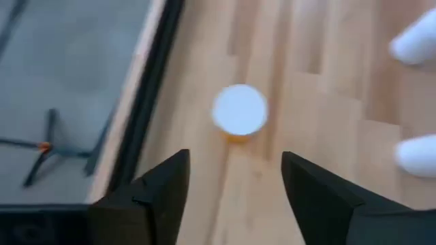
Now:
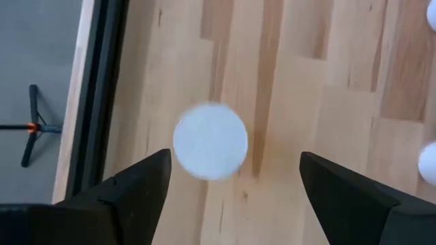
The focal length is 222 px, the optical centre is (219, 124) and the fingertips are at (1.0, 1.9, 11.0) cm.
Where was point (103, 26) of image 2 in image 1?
[158, 42]
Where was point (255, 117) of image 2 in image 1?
[267, 121]
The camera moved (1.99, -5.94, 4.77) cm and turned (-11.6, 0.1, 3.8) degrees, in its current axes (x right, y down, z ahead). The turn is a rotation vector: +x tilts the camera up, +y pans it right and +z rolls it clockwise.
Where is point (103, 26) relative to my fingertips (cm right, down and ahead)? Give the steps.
Match in image 1: (158, 42)
Lens distortion: small
Corrected for the turn = (158, 42) rotated by (11.6, -0.1, -3.8) degrees = (144, -9)
Shift in x = 144 − 103 = 41 px
Pixels from centre = 144 − 219 = -75 px
Depth = (focal length × move right − pixels from centre × move ahead) ÷ shift = (222 × 1.99 − (-75) × 4.77) ÷ 41 = (441.78 − (-357.75)) ÷ 41 = 799.53 ÷ 41 = 19.5 cm
Right of the camera ≈ -10.4 cm
Down from the camera ≈ -8.7 cm
Offset = (right, down, depth) − fingertips = (-10.4, -8.7, 19.5) − (1.0, 1.9, 11.0) = (-11.4, -10.6, 8.5) cm
Is that point where the fingertips would close? no
